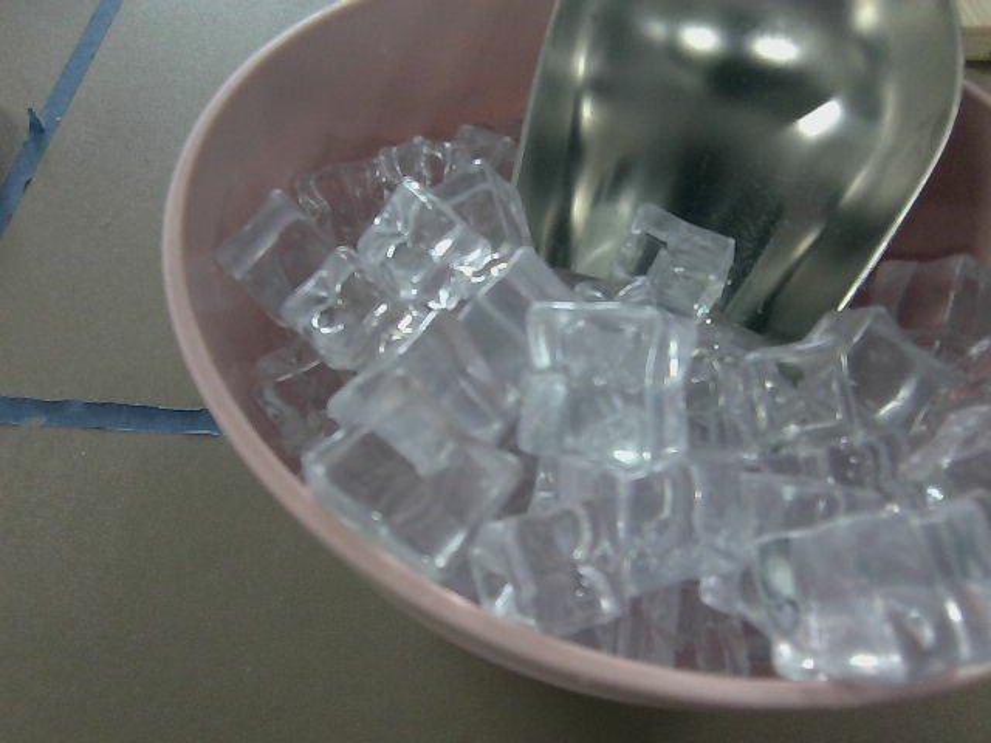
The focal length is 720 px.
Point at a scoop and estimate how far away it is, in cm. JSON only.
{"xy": [785, 124], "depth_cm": 18.6}
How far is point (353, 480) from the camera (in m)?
0.133
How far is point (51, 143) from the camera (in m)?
0.289
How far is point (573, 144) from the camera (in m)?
0.198
